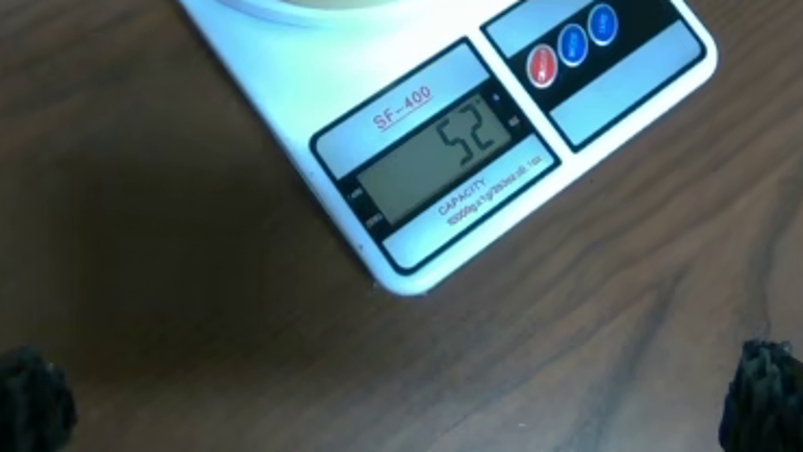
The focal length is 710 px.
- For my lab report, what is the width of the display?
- 2.0cm
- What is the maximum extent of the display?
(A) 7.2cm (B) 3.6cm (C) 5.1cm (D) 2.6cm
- (C)
